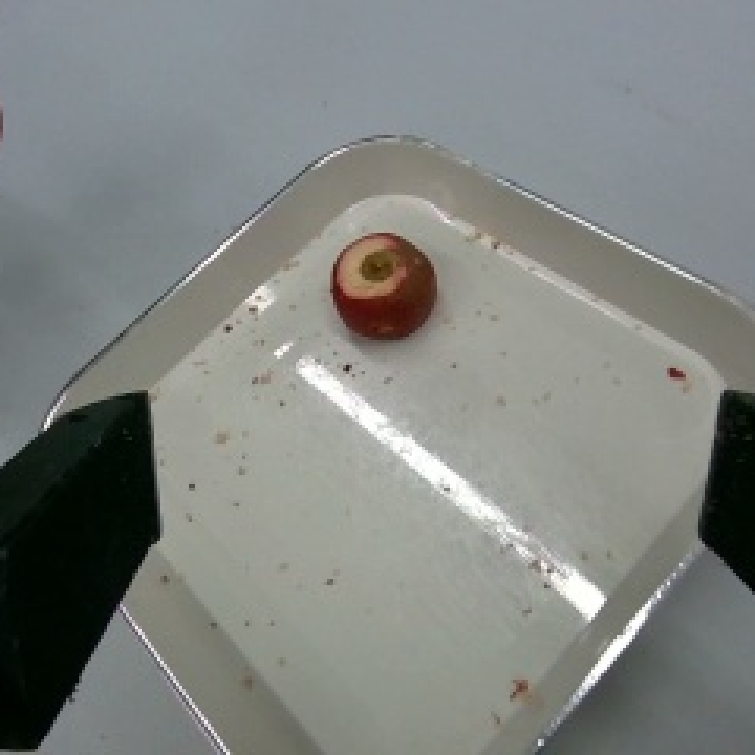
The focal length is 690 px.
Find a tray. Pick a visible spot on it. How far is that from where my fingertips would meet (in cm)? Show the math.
Where the fingertips would meet: at (421, 416), depth ≈ 11.2 cm
Tray: at (429, 489), depth ≈ 17.1 cm
Ahead = object depth − fingertip depth = 17.1 − 11.2 = 5.9 cm
Right of the fingertips ≈ 0.7 cm
Down from the fingertips ≈ 2.1 cm
Distance = √(ahead² + right² + down²) = √(5.9² + 0.7² + 2.1²) = 6.3 cm
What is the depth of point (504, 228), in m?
0.199
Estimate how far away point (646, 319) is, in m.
0.177
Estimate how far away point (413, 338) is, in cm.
19.3
